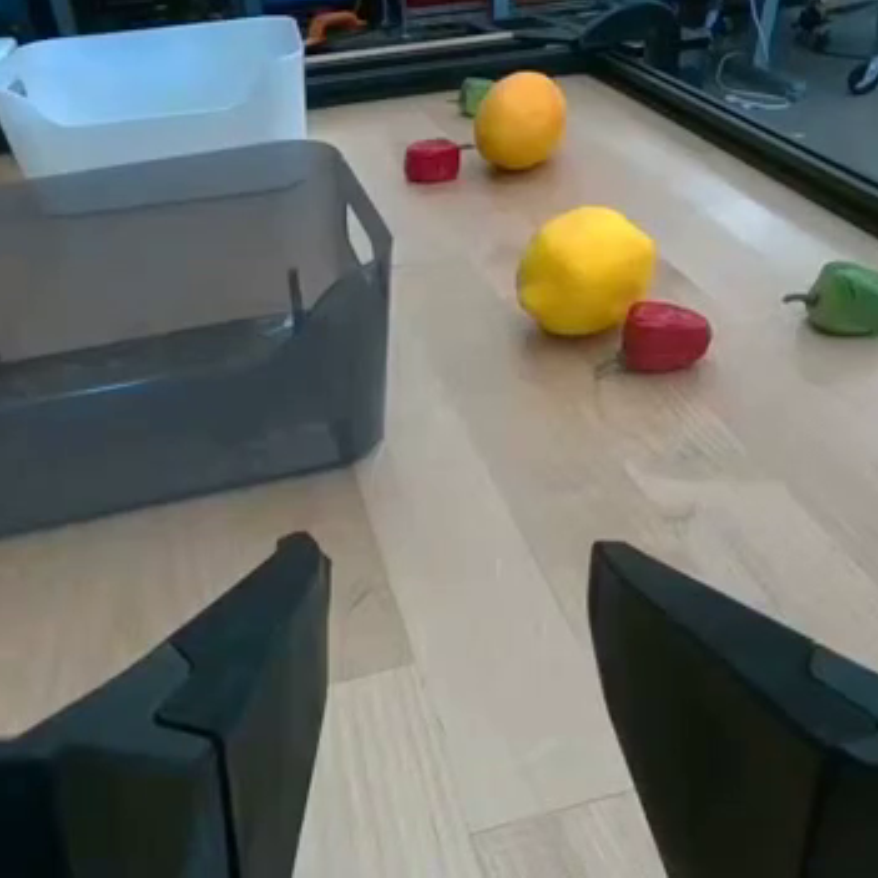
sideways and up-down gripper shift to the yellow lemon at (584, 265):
0.069 m to the right; 0.003 m up.
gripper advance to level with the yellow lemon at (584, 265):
0.241 m.
